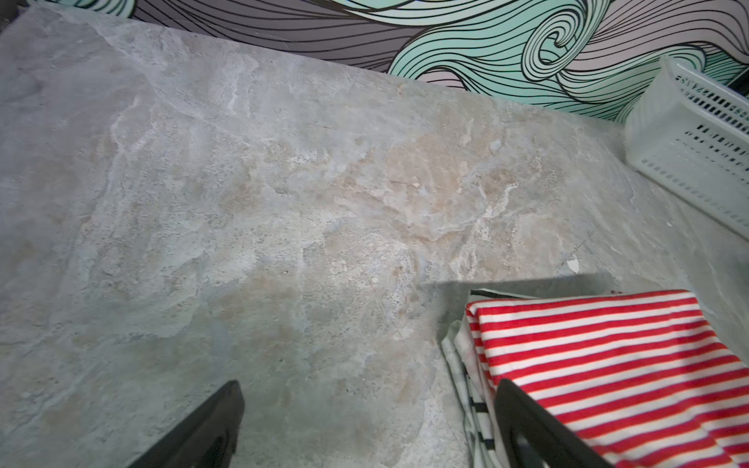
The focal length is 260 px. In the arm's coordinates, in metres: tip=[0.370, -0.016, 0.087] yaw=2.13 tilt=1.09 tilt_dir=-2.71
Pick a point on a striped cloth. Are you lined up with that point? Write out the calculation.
Striped cloth: at (625, 364)
Spot straight below the gripper: (337, 409)
Gap right in the picture ≈ 0.206 m
Gap up in the picture ≈ 0.024 m
Picture right, in the arm's axes = (cos(yaw), sin(yaw)) = (cos(2.13), sin(2.13)) = (-0.531, 0.848)
Picture up, in the arm's axes = (-sin(yaw), cos(yaw)) = (-0.848, -0.531)
Move = gap right × picture right + gap up × picture up = 0.206 × (-0.531, 0.848) + 0.024 × (-0.848, -0.531) = (-0.130, 0.162) m
New position = tip + move = (0.370, -0.016) + (-0.130, 0.162) = (0.240, 0.146) m
Length of the move = √((-0.130)² + 0.162²) = 0.208 m
Lined up (within 0.02 m)? 0.208 ≥ 0.02, so no
